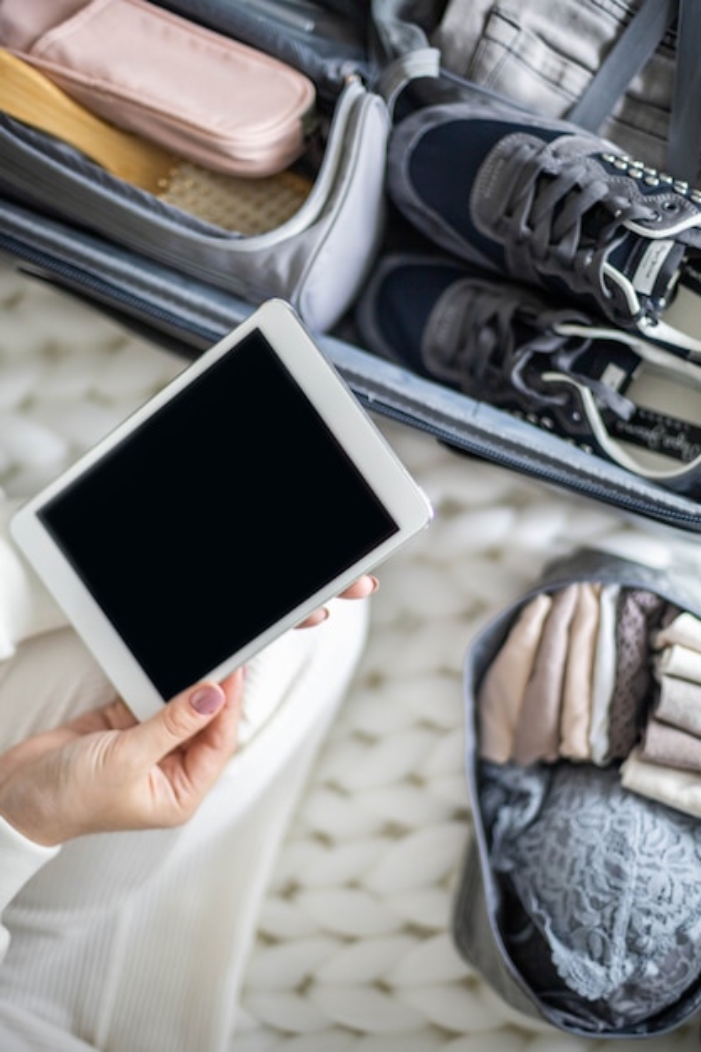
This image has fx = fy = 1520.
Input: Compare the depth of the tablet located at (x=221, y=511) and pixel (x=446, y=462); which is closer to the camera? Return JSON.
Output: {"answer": "tablet located at (x=221, y=511)"}
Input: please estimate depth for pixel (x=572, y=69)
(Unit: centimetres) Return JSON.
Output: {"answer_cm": 97.5}
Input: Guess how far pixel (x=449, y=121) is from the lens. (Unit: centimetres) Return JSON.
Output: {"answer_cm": 97.1}
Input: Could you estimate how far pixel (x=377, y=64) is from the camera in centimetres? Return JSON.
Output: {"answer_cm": 99.1}
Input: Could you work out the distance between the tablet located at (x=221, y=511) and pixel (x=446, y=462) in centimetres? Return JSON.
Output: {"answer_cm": 22.6}
